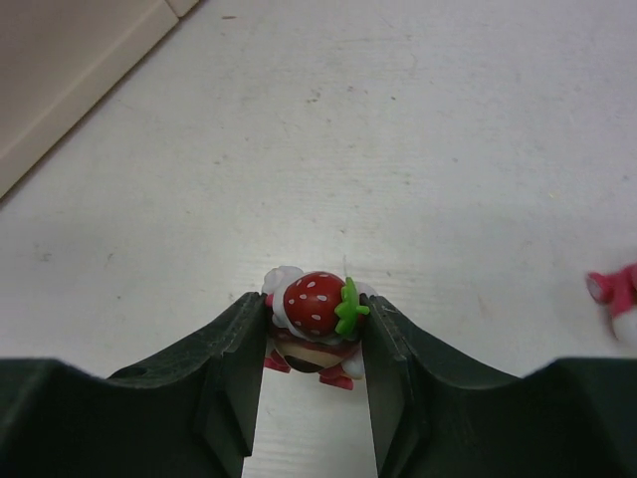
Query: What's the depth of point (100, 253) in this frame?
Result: 27.2 centimeters
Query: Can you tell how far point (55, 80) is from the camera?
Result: 29.7 centimeters
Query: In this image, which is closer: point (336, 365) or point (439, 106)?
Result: point (336, 365)
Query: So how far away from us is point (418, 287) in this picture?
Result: 22.5 centimeters
